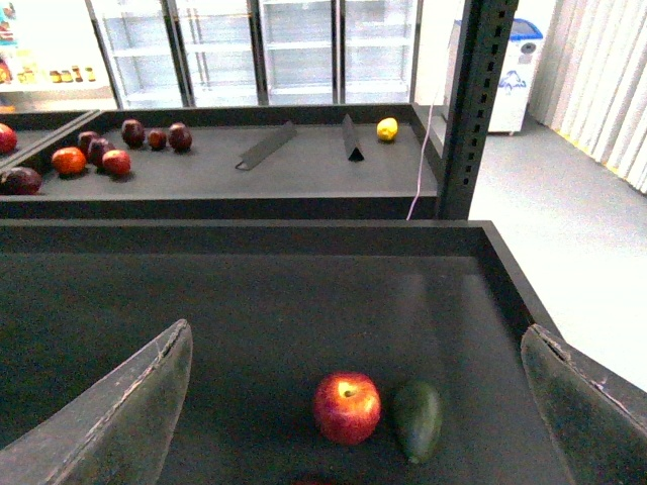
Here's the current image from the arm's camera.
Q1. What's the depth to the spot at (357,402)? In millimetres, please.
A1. Maybe 466 mm.

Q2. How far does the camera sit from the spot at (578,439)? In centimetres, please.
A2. Roughly 8.0 cm.

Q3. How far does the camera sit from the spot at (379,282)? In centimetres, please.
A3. I'd say 73.9 cm.

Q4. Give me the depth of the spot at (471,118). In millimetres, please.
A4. I'd say 664 mm.

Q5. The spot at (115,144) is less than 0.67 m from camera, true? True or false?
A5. false

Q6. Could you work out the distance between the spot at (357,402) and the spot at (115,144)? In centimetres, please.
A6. Looks like 127.1 cm.

